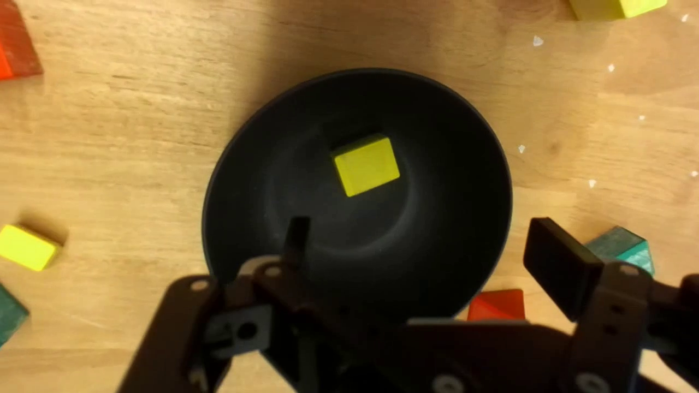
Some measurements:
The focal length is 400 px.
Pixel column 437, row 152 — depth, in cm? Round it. About 25 cm.
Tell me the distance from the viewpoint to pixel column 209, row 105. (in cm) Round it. About 24 cm.
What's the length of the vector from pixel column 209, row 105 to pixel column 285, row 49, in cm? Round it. About 6 cm.
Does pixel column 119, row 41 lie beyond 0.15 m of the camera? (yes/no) Yes.
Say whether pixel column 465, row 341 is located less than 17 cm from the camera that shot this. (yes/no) Yes.
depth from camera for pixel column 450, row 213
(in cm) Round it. About 26 cm.
